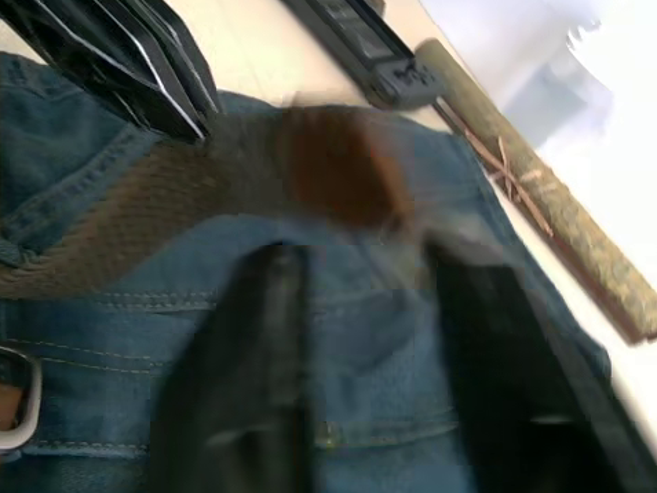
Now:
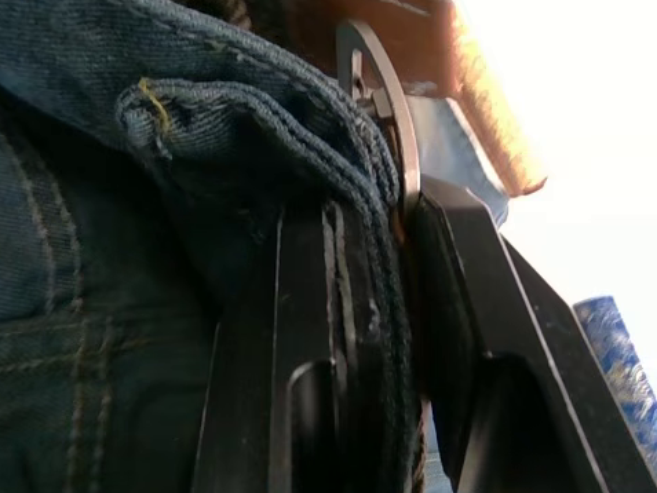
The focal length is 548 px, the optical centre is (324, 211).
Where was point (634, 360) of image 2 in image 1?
out of view
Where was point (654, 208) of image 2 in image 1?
out of view
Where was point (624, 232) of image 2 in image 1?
out of view
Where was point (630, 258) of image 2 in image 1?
out of view
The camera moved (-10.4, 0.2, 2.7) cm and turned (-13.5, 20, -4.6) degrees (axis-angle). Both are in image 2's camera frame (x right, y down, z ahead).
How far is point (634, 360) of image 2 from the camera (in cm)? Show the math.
In image 1: out of view, so can't triangulate
Depth by eye: about 53.1 cm
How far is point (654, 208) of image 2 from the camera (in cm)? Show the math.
In image 1: out of view, so can't triangulate
Depth by eye: about 56.6 cm
